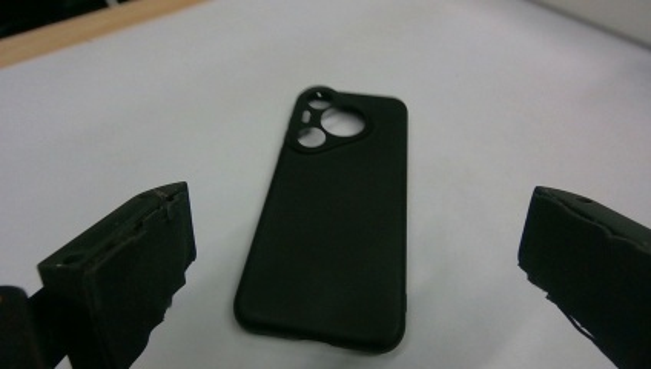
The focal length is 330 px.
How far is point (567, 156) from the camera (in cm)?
21.3
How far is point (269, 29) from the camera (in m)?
0.304
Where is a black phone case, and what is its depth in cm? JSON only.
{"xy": [330, 223], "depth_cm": 17.3}
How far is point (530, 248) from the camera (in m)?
0.085
